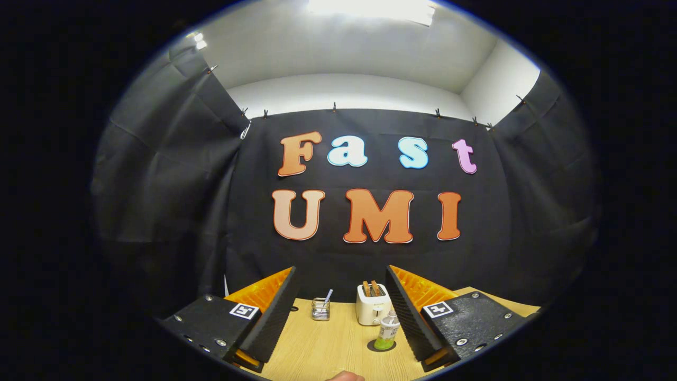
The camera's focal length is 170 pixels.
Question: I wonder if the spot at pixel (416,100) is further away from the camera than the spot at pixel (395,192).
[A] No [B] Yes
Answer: B

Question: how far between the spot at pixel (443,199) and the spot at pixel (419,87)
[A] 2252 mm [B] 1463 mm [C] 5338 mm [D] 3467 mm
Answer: A

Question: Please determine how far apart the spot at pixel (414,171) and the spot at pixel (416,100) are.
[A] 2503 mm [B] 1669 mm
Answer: B

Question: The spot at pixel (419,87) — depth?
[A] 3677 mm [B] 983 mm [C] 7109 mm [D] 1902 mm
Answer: D

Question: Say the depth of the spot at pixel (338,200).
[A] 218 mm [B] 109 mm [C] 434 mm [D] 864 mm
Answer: D

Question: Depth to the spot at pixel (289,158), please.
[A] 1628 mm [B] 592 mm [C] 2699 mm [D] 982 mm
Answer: D

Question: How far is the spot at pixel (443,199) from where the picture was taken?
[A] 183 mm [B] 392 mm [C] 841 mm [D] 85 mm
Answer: C

